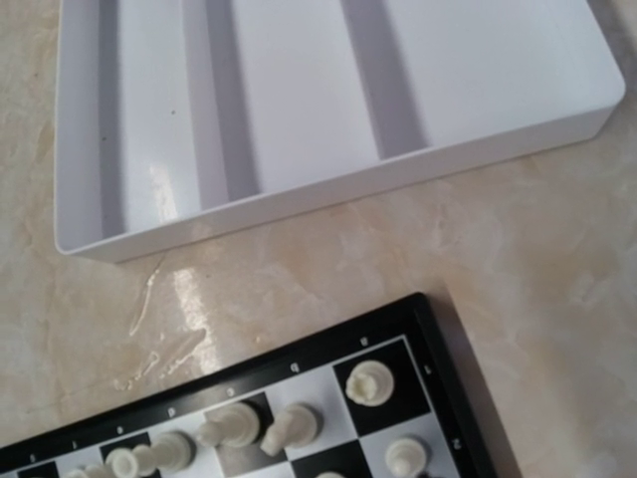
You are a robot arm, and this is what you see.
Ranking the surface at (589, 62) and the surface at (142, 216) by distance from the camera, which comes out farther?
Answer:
surface at (142, 216)
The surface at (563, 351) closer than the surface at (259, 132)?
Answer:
Yes.
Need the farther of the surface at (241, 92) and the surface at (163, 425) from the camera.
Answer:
surface at (241, 92)
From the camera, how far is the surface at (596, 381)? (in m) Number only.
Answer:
0.191
